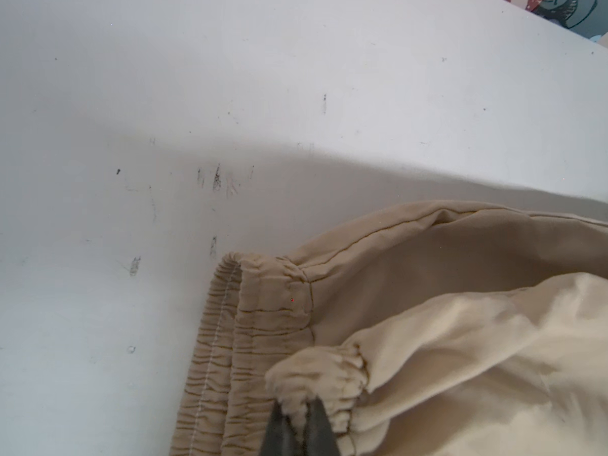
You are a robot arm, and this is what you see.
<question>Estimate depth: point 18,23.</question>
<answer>17.6cm</answer>
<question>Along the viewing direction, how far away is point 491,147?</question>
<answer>27.1cm</answer>
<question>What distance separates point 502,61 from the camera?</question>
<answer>29.4cm</answer>
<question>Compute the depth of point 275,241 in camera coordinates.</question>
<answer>20.1cm</answer>
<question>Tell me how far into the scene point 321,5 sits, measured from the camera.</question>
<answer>24.3cm</answer>
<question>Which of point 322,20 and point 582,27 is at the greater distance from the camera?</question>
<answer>point 582,27</answer>
